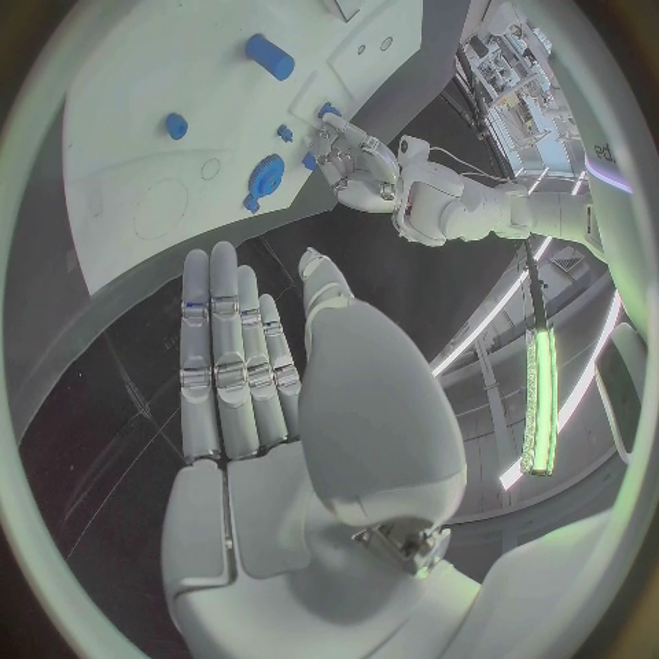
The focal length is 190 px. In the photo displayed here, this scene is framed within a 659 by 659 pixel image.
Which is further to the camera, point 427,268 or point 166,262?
point 427,268

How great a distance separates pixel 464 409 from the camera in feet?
6.802

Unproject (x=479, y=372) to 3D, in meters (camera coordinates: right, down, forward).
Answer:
(2.262, 0.513, 2.102)

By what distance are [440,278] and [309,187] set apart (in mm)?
976

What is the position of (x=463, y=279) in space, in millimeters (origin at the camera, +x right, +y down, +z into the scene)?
(922, -261, 1008)

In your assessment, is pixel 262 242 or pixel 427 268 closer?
pixel 262 242

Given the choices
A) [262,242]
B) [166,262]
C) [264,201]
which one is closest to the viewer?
[166,262]

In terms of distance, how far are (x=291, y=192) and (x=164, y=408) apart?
0.722 m

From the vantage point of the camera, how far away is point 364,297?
105.8cm

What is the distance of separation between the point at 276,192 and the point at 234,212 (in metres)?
0.101

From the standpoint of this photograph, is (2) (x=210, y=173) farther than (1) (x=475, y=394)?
No

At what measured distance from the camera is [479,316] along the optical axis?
195.1cm

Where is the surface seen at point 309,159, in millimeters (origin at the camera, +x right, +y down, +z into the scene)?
(-25, -241, 279)

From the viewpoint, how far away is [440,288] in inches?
40.87

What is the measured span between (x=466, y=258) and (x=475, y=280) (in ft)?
0.546

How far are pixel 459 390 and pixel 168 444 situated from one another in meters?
3.054

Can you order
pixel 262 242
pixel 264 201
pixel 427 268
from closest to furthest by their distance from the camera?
pixel 264 201, pixel 262 242, pixel 427 268

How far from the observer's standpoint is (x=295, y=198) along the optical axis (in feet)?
1.327

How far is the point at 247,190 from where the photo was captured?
9.33 inches

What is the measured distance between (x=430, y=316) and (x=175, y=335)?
54.61 inches

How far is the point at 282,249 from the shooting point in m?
0.883

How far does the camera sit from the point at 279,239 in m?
0.878

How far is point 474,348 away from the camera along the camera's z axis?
214.1 cm
